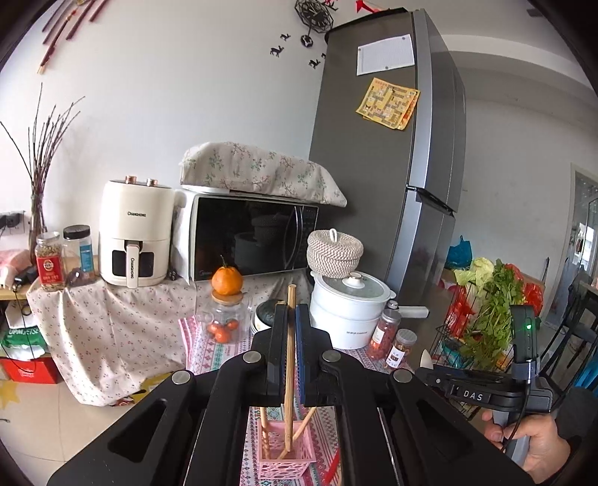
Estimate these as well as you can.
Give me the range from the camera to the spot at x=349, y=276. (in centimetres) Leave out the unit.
68.0

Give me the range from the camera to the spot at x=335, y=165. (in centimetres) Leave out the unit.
101.6

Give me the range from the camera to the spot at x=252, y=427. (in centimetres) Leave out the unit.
33.9

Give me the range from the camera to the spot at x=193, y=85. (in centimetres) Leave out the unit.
68.2

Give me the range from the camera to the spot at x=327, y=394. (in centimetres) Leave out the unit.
6.5

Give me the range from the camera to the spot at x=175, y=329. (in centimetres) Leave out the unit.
65.9

